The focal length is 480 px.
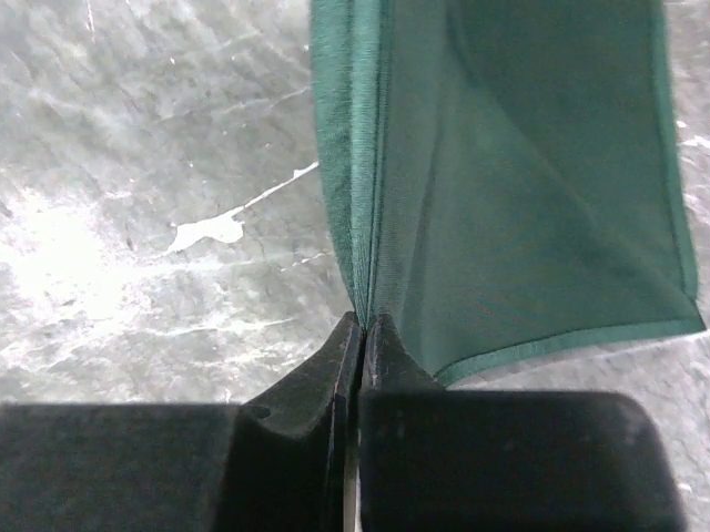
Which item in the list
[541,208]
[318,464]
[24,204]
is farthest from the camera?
[541,208]

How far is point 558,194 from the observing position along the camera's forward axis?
0.799ft

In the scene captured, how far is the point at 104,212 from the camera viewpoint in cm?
21.8

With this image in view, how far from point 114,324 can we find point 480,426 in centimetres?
22.0

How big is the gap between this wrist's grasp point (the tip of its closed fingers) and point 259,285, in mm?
91

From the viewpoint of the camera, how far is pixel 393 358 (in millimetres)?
102

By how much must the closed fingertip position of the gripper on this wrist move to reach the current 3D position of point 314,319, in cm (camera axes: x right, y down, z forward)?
(-2.3, 0.7, 8.0)

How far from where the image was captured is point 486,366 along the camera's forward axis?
0.787ft

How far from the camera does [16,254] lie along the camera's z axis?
214 mm

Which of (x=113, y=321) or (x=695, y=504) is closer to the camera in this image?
(x=113, y=321)

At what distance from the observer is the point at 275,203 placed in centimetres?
22.7

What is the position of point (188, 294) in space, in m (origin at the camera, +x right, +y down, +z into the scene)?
(-0.075, 0.013, 0.223)

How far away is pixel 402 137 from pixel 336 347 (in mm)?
137

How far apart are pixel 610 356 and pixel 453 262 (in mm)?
101

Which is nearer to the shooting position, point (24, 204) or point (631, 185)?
point (24, 204)

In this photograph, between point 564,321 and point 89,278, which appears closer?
point 89,278

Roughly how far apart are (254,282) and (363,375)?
0.139m

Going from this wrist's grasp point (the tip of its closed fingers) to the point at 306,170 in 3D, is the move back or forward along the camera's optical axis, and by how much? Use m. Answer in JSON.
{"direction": "forward", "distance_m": 0.079}

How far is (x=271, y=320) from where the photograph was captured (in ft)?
0.745

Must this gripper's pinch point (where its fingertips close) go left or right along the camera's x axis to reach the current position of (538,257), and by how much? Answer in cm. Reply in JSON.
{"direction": "right", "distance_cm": 9.1}

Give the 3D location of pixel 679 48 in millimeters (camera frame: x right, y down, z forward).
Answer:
(179, -120, 250)

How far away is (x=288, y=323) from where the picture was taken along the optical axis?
0.748ft

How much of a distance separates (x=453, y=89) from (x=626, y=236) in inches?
4.78

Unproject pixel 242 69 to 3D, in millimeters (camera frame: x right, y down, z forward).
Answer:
(-51, -91, 224)

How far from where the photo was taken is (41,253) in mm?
216

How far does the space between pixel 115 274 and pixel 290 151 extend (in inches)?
3.73

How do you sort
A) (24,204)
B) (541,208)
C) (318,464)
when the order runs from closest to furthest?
(318,464) → (24,204) → (541,208)
